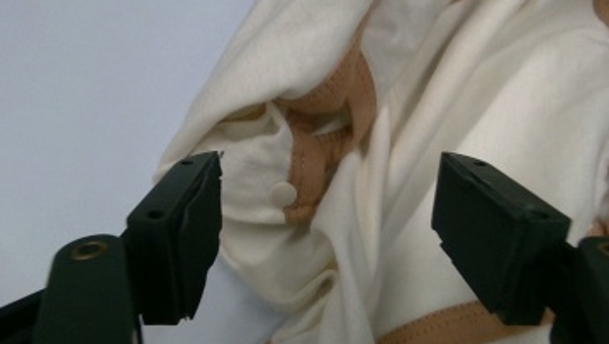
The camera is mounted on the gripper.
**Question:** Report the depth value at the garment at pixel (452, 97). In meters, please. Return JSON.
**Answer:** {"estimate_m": 0.121}

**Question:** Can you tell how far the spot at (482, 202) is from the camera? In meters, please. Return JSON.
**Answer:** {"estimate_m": 0.074}

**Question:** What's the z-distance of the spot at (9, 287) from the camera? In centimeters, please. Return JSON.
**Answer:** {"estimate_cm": 12.9}

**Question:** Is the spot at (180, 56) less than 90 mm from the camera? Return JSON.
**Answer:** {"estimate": false}

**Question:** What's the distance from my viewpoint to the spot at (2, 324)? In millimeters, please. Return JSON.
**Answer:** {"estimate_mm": 56}

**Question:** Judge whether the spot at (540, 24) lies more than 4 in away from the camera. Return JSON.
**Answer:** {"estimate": true}

